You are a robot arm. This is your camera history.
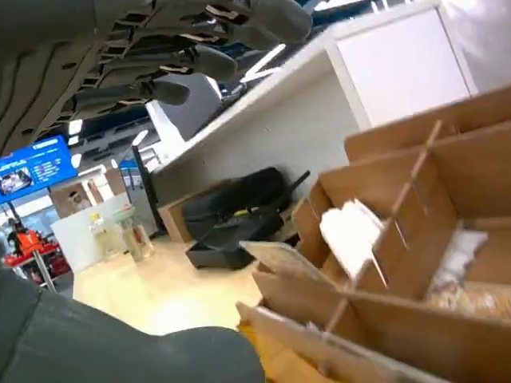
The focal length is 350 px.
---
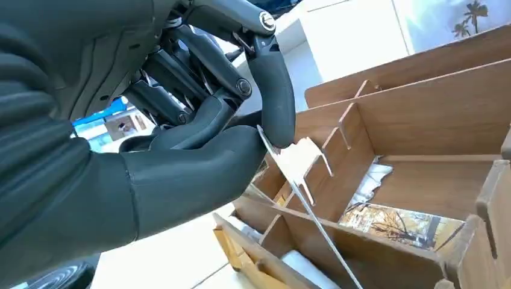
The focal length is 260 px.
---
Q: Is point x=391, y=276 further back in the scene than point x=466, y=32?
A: No.
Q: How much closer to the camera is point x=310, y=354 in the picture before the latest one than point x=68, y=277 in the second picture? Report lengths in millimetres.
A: 879
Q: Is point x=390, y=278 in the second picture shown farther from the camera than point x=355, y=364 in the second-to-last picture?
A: No.
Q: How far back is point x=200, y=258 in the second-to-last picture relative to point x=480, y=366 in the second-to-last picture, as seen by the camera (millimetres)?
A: 494
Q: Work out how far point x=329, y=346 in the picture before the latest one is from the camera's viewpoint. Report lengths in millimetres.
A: 157
